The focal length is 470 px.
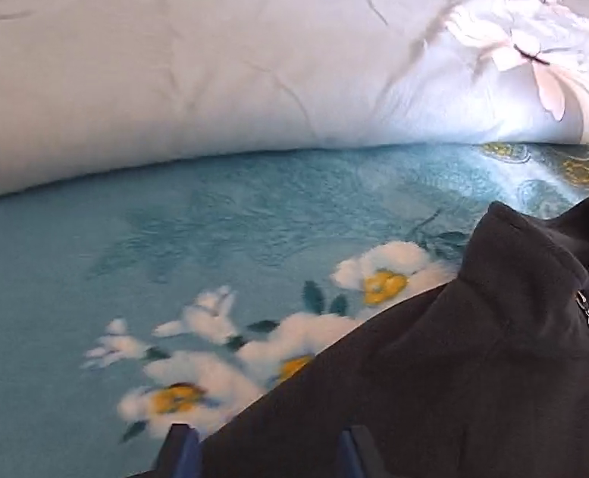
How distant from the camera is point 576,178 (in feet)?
1.236

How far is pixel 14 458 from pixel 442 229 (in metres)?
0.294

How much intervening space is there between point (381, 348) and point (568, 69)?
0.411 m

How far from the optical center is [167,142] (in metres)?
0.319

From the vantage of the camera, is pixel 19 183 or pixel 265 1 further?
pixel 265 1

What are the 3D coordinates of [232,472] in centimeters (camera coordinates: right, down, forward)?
(-2.5, 9.6, 17.4)

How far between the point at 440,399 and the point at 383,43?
314mm

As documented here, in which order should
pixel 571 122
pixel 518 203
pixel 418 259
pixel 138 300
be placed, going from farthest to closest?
1. pixel 571 122
2. pixel 518 203
3. pixel 418 259
4. pixel 138 300

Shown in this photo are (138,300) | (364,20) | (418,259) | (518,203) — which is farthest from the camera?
(364,20)

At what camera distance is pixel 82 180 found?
326mm

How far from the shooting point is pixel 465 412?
0.196 metres

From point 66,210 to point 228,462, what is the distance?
218mm

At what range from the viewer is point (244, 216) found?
1.005ft

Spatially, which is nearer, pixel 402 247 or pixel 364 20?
pixel 402 247

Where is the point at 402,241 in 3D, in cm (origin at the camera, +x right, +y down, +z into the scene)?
(7.0, 0.0, 29.7)

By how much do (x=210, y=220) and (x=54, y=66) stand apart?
0.667 feet

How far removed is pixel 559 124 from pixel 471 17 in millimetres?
192

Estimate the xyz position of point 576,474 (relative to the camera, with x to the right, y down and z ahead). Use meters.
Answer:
(0.139, 0.105, 0.172)

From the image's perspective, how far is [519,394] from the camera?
0.203m

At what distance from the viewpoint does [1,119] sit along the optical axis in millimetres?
291

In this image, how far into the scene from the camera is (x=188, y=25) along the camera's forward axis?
1.308ft

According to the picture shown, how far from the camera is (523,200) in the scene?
0.338m

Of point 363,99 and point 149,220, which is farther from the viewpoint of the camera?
point 363,99
